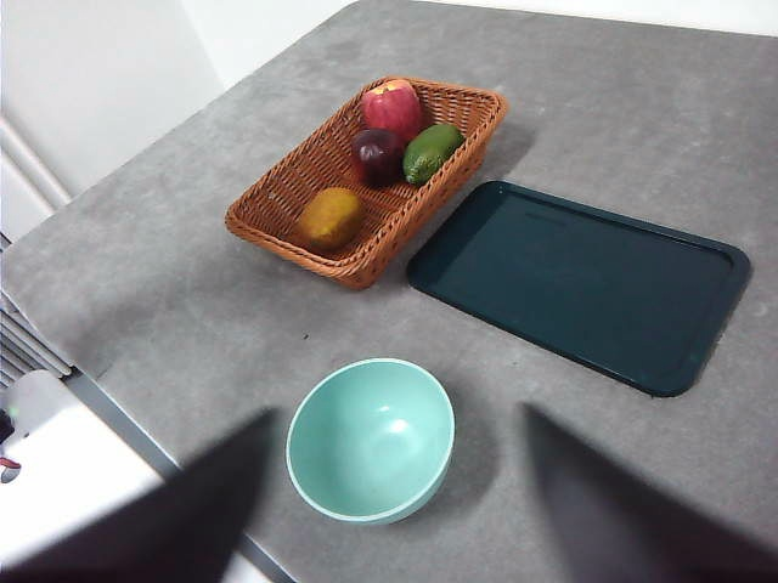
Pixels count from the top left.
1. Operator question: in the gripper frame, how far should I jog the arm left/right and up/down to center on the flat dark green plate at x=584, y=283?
The gripper should go 16.3 cm to the right and 9.7 cm down.
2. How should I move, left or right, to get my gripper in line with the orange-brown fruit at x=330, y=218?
Going by the photo, left.
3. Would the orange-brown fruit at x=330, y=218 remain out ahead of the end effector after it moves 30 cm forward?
Yes
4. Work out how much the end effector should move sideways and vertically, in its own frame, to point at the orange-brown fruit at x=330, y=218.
The sideways and vertical offset from the gripper's axis to the orange-brown fruit at x=330, y=218 is 6.7 cm to the left and 5.5 cm down.
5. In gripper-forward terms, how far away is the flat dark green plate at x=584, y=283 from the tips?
34.7 cm forward.
